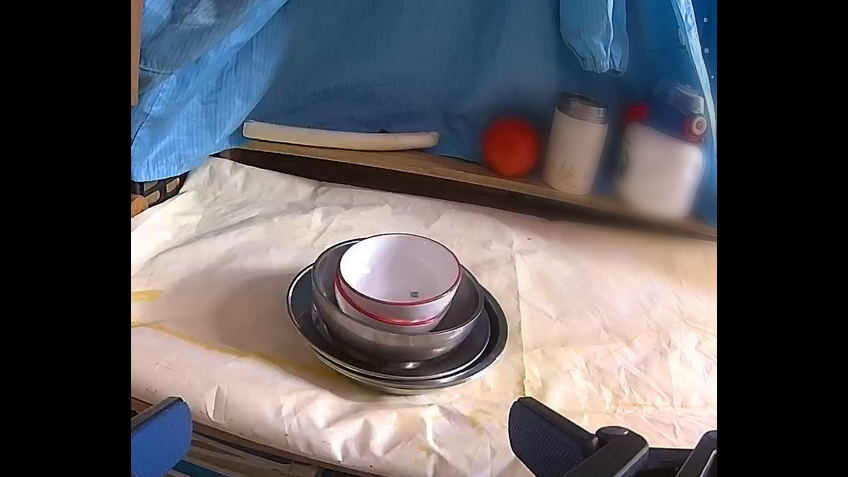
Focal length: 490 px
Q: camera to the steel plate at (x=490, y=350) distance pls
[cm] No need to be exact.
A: approximately 35 cm
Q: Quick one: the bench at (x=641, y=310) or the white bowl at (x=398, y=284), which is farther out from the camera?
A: the bench
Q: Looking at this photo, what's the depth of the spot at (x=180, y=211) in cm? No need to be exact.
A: approximately 50 cm
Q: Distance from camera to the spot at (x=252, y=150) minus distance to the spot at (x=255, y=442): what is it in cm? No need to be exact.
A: approximately 31 cm
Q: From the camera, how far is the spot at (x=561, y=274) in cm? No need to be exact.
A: approximately 52 cm
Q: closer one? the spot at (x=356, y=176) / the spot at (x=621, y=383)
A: the spot at (x=621, y=383)
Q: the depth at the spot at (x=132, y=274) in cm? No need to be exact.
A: approximately 37 cm
